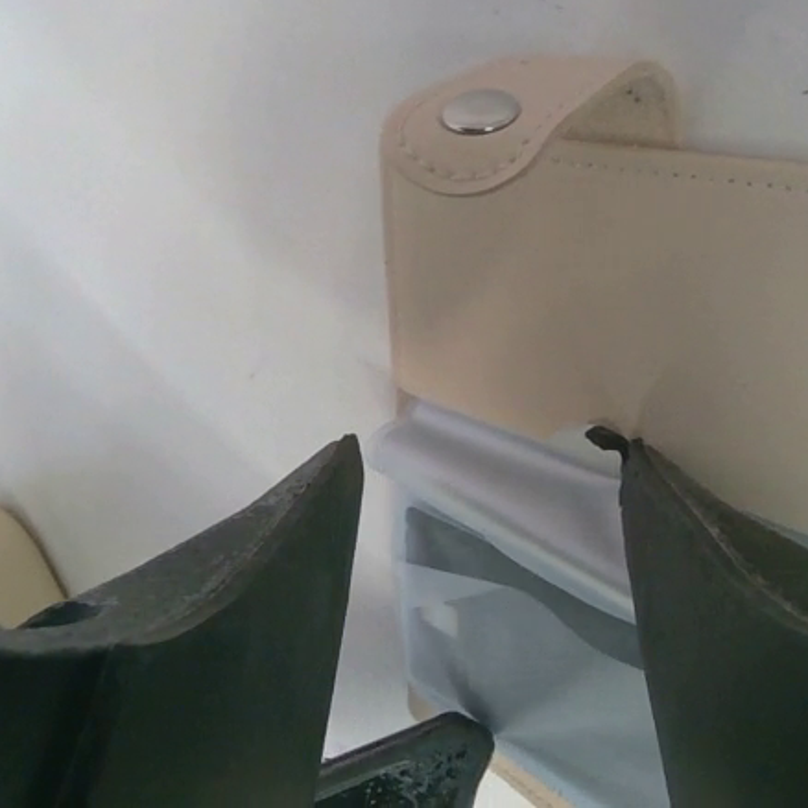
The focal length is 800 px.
Question: what's the forward distance to the tan card holder near [653, 290] from the fingertips along the tool axis
In millimeters, please. Digits only.
Answer: 12

Question: Which side of the fingers is the tan card holder near [653, 290] on, and how far over? In millimeters, please.
Answer: right 27

